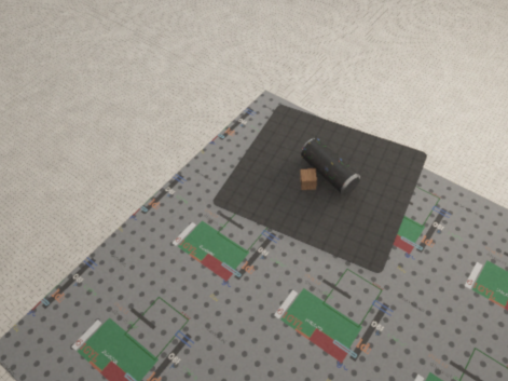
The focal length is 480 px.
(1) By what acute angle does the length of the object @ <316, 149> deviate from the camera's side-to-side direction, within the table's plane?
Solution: 53 degrees
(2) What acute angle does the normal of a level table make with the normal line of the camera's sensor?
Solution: 36 degrees
